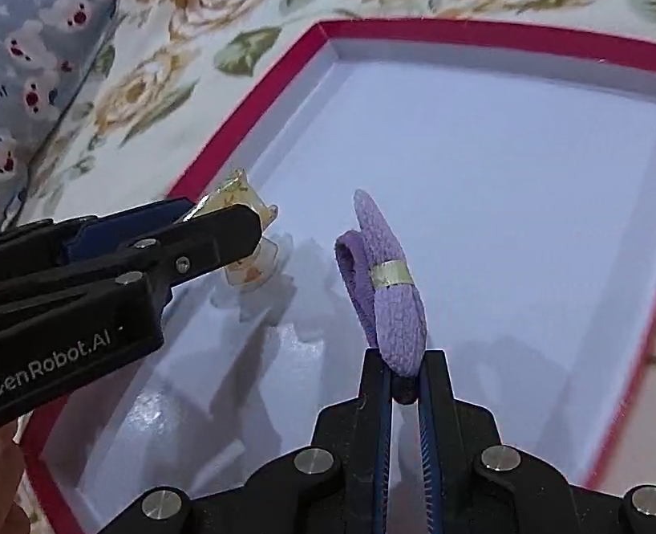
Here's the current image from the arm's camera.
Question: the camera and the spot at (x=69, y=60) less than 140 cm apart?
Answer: yes

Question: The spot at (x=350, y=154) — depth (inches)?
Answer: The camera is 9 in from the spot at (x=350, y=154).

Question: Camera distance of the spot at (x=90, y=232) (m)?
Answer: Depth: 0.17 m.

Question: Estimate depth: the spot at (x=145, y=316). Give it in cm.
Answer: The camera is 11 cm from the spot at (x=145, y=316).

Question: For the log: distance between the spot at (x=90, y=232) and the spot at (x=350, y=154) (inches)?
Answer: About 5 in apart.

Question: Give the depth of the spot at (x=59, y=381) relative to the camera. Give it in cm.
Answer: About 10 cm.

